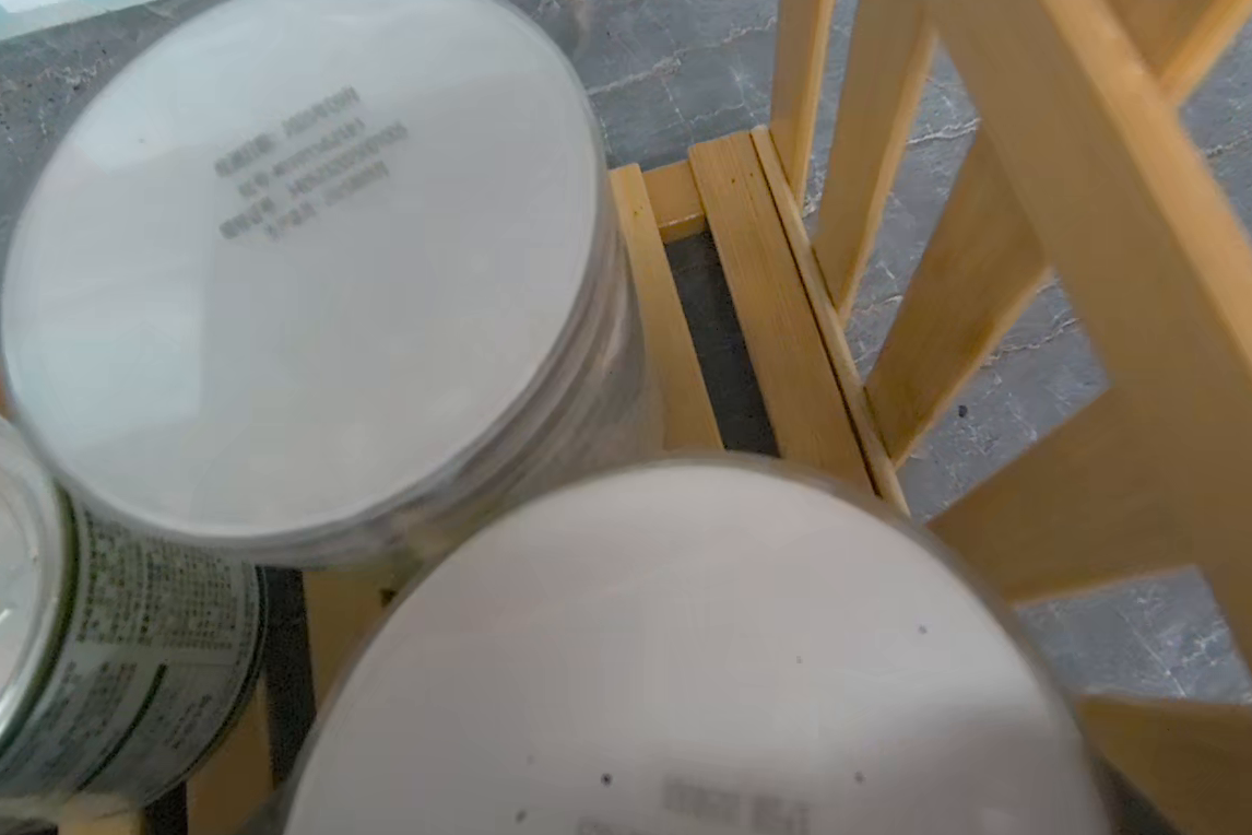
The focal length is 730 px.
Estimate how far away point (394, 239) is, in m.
0.10
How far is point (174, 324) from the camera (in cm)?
10.0
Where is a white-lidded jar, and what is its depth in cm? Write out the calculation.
Position in the image: (322, 316)
Endpoints: (2, 342), (614, 212)
Size in the image = √((614 - 2)² + (342 - 212)²) = 626 px
Real size ≈ 8.6 cm
Depth = focal length × real size / size in the image = 730 × 8.6 / 626 = 10.0 cm
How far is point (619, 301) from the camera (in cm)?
11.6
